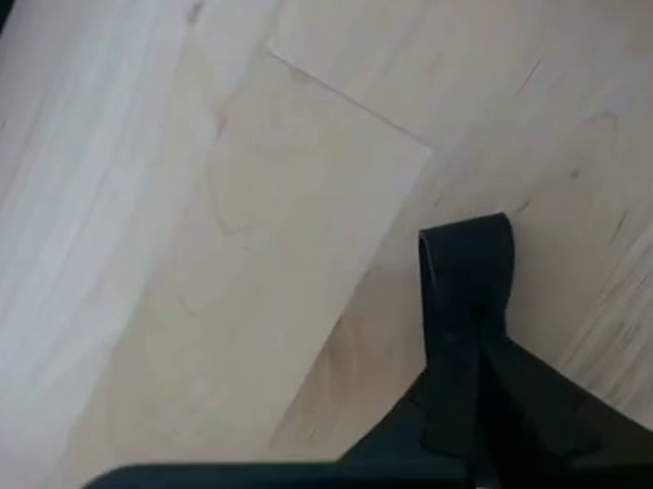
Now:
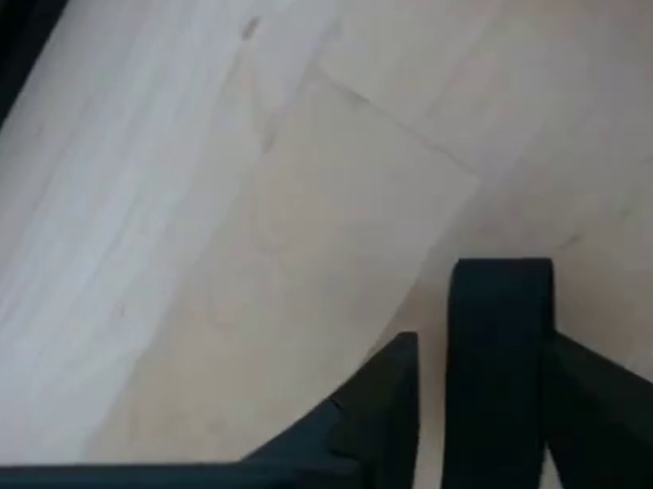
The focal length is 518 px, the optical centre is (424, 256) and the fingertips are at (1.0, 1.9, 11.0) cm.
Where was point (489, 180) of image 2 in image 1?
[441, 150]
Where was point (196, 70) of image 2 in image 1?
[146, 59]
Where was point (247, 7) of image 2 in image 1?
out of view
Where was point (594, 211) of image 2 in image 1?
[546, 172]
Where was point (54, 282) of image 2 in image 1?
[28, 274]
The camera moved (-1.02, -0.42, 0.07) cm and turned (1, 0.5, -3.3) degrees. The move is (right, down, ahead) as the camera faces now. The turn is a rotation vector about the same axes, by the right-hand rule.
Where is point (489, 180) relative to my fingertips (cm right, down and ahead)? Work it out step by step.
Same point in image 1: (441, 150)
Lens distortion: small
With the camera's turn undone = (441, 150) rotated by (-1, -0.5, 3.3) degrees = (442, 160)
Parallax in x = 442 - 489 = -47 px
Pixels from centre = 442 - 424 = 18 px
Depth = (focal length * move right - pixels from centre * move ahead) / parallax = (518 * (-1.02) - 18 * 0.07) / (-47) = (-528.36 - 1.26) / (-47) = -529.62 / (-47) = 11.3 cm
Right of the camera = (x - centre x) * depth / focal length = (489 - 424) * 11.3 / 518 = 1.4 cm
Down from the camera = (y - centre y) * depth / focal length = (180 - 256) * 11.3 / 518 = -1.7 cm
Offset = (right, down, depth) - fingertips = (1.4, -1.7, 11.3) - (1.0, 1.9, 11.0) = (0.4, -3.6, 0.3) cm
Between the fingers? no
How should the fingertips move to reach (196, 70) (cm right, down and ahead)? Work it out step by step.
Same point in image 1: (146, 59)
Lens distortion: small
With the camera's turn undone = (146, 59) rotated by (-1, -0.5, 3.3) degrees = (154, 53)
Parallax in x = 154 - 196 = -42 px
Pixels from centre = 154 - 424 = -270 px
Depth = (focal length * move right - pixels from centre * move ahead) / parallax = (518 * (-1.02) - (-270) * 0.07) / (-42) = (-528.36 - (-18.9)) / (-42) = -509.46 / (-42) = 12.1 cm
Right of the camera = (x - centre x) * depth / focal length = (196 - 424) * 12.1 / 518 = -5.3 cm
Down from the camera = (y - centre y) * depth / focal length = (70 - 256) * 12.1 / 518 = -4.3 cm
Offset = (right, down, depth) - fingertips = (-5.3, -4.3, 12.1) - (1.0, 1.9, 11.0) = (-6.3, -6.2, 1.1) cm
Between the fingers? no
